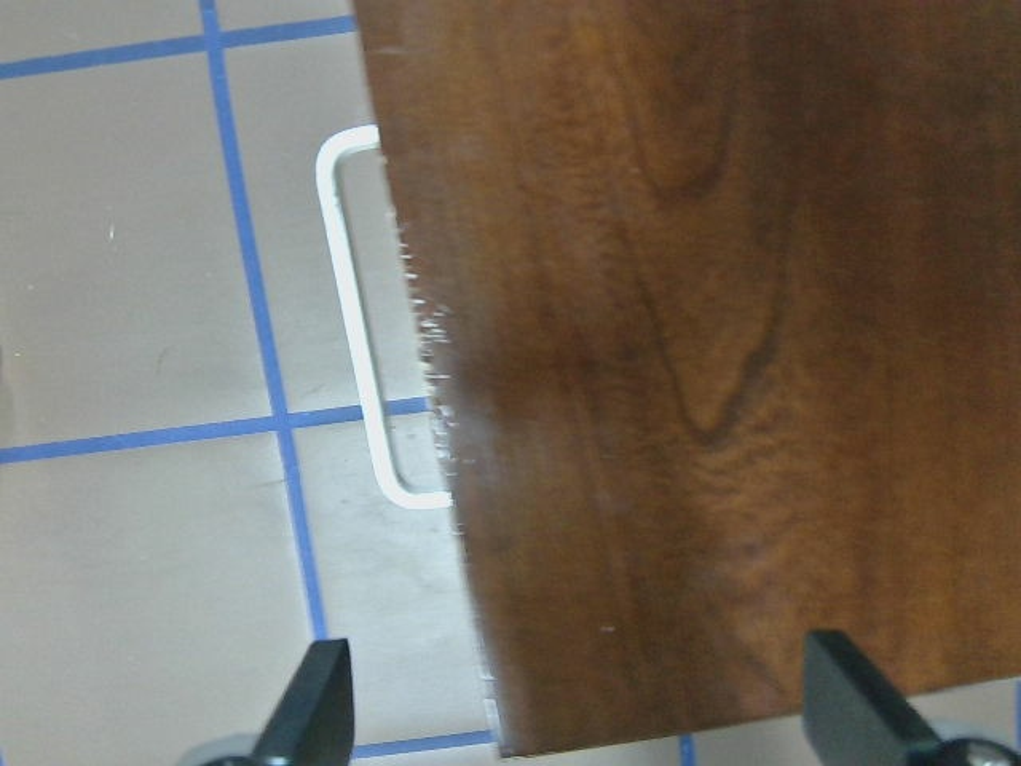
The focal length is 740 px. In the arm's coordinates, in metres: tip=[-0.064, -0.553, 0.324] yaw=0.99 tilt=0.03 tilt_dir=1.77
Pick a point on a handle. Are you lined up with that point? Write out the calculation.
Handle: pixel (353, 142)
Going straight down, the gripper lands at: (544, 510)
Error right in the picture ≈ -0.075 m
Error up in the picture ≈ 0.148 m
Picture right, in the arm's axes = (cos(yaw), sin(yaw)) = (cos(0.99), sin(0.99)) = (0.549, 0.836)
Picture up, in the arm's axes = (-sin(yaw), cos(yaw)) = (-0.836, 0.549)
Move = error right · picture right + error up · picture up = -0.075 · (0.549, 0.836) + 0.148 · (-0.836, 0.549) = (-0.165, 0.019) m
Goal = tip + move = (-0.064, -0.553) + (-0.165, 0.019) = (-0.229, -0.534) m
Length of the move = √((-0.165)² + 0.019²) = 0.166 m
Lined up (within 0.02 m)? 0.166 ≥ 0.02, so no
